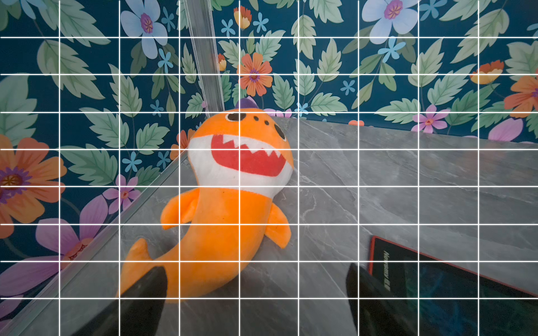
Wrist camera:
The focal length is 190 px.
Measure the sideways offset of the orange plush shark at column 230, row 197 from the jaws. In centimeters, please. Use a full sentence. The lateral shift required before the jaws line up with the orange plush shark at column 230, row 197 is 3.1 centimetres left.
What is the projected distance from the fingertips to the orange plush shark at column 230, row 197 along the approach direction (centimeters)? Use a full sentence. The gripper's remaining advance to be level with the orange plush shark at column 230, row 197 is 8.1 centimetres.
